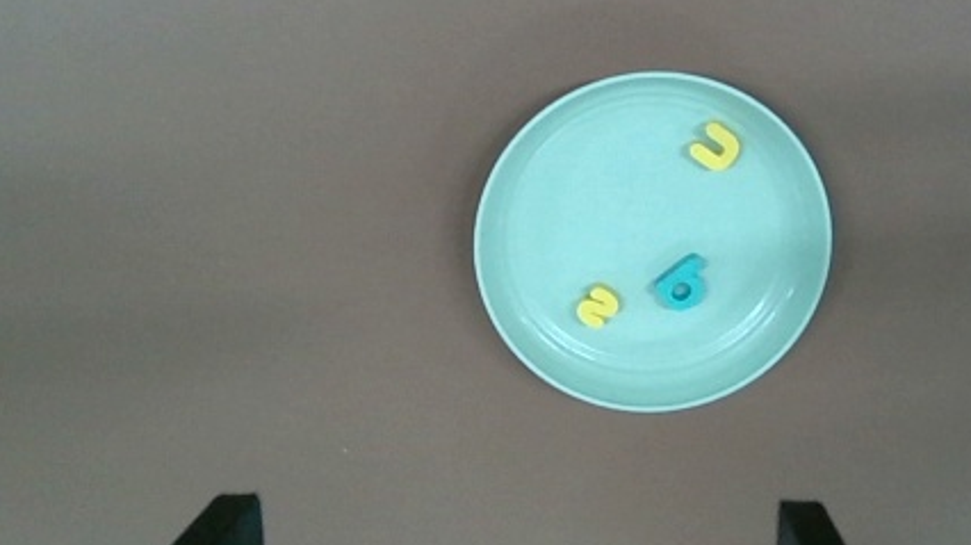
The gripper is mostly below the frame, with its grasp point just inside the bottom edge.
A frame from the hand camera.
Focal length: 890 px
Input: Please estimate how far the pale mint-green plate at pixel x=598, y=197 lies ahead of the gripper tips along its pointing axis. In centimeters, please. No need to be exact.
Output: 34 cm
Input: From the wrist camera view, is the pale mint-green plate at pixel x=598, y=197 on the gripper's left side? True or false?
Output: false
